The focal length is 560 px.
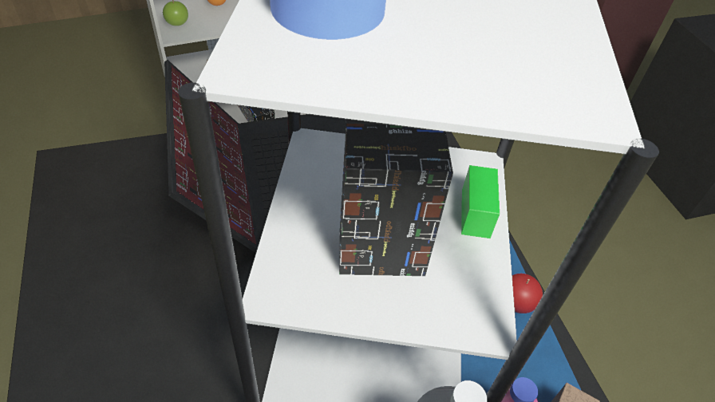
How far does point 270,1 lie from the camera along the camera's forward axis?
420 mm

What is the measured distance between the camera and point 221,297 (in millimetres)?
915

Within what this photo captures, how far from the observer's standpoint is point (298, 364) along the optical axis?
0.841m

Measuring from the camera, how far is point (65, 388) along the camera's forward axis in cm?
80.2

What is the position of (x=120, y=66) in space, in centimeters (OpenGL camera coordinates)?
(-101.3, 57.5, -240.6)

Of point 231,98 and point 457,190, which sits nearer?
point 231,98

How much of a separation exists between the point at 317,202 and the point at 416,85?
32.6 centimetres

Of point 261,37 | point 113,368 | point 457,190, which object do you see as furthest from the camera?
point 113,368

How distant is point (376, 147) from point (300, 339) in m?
0.457

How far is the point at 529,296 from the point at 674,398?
991mm

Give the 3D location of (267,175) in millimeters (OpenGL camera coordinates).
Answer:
(-174, 49, -1087)

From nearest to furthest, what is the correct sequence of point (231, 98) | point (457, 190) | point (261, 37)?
point (231, 98) → point (261, 37) → point (457, 190)

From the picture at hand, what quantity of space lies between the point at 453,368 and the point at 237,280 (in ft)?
1.515

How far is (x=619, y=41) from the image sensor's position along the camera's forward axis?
2.277 meters

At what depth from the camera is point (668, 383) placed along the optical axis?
1590 mm

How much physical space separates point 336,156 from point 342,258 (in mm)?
187

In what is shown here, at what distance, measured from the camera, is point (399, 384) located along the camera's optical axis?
83.0cm

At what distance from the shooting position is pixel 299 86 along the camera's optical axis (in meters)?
0.365

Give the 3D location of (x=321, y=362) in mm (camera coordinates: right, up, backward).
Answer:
(-55, -243, -845)

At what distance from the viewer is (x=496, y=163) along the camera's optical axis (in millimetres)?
742

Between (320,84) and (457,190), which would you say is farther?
(457,190)

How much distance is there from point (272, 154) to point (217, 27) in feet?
2.103
